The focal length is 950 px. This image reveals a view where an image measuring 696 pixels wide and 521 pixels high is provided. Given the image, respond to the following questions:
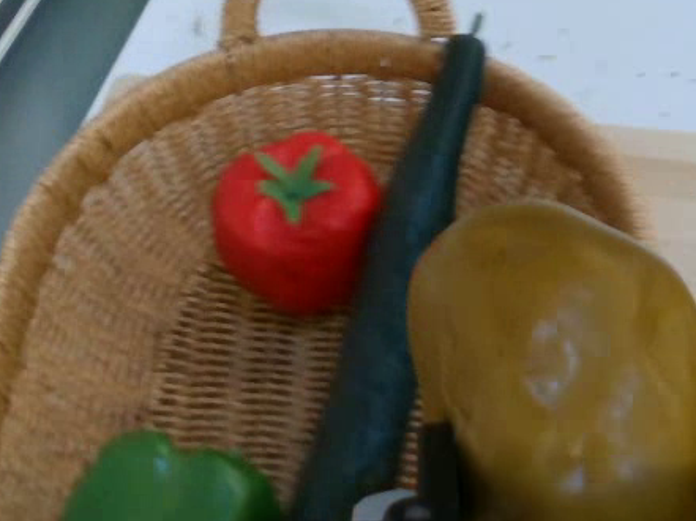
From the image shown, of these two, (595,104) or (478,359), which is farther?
(595,104)

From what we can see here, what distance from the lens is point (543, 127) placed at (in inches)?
16.54

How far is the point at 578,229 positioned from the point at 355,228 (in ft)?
0.740

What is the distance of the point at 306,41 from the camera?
0.451 m

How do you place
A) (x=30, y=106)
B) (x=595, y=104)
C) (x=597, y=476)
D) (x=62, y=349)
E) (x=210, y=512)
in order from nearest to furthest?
(x=597, y=476) < (x=210, y=512) < (x=62, y=349) < (x=595, y=104) < (x=30, y=106)

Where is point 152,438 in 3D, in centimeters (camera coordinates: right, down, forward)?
(-7.1, 6.5, 35.3)

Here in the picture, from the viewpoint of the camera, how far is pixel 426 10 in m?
0.436

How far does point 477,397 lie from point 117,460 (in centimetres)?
21.7

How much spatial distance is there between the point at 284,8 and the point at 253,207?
0.242 metres

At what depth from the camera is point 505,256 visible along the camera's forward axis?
17.2cm

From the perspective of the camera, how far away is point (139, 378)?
16.98 inches

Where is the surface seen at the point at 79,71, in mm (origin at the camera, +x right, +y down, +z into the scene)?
(-250, -176, 928)

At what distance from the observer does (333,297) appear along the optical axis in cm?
41.7

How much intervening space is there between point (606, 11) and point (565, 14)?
0.079 feet

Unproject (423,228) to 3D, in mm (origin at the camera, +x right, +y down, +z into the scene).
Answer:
(30, -13, 382)

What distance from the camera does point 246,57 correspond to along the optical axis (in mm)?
452

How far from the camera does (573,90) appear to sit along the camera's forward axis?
1.776 ft

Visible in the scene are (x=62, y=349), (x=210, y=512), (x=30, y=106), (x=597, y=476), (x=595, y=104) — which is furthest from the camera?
(x=30, y=106)

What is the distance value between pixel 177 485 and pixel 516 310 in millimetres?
208

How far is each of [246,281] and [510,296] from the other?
26.7 centimetres

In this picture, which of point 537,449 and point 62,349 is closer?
point 537,449

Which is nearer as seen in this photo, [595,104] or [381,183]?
[381,183]

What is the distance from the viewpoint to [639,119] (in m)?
0.523
